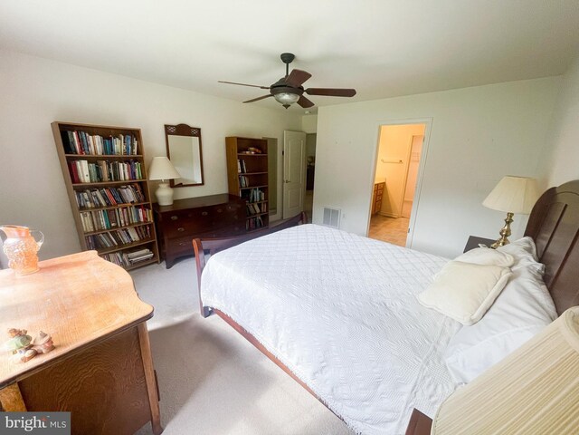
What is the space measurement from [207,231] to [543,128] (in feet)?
13.5

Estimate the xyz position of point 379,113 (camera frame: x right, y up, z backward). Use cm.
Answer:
(138, 158, -353)

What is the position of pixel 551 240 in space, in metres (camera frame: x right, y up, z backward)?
(1.41, -0.12, -1.24)

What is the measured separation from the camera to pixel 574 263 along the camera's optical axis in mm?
921

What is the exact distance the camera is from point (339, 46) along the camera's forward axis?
187 cm

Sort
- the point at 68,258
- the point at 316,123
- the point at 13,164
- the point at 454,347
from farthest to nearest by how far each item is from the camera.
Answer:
the point at 316,123 > the point at 13,164 > the point at 68,258 > the point at 454,347

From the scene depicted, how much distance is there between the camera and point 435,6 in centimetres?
136

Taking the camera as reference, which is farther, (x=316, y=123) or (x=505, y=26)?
(x=316, y=123)

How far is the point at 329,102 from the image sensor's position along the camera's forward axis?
12.5 ft

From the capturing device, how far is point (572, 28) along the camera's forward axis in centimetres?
153

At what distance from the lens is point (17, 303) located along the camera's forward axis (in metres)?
1.04

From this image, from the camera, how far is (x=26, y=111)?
2.19m

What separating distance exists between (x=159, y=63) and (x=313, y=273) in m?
2.50

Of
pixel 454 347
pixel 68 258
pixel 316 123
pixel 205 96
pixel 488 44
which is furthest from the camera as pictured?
pixel 316 123

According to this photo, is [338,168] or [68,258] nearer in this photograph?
[68,258]

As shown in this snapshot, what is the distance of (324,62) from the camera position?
7.06 ft

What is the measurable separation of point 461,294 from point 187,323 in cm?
203

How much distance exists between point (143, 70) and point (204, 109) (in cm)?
101

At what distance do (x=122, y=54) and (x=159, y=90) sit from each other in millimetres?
889

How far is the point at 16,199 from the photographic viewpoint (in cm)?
225

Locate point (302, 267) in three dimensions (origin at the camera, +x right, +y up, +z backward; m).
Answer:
(0.10, -0.37, -1.72)

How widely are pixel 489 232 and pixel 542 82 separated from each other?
1701 mm

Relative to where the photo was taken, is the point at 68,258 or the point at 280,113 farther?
the point at 280,113
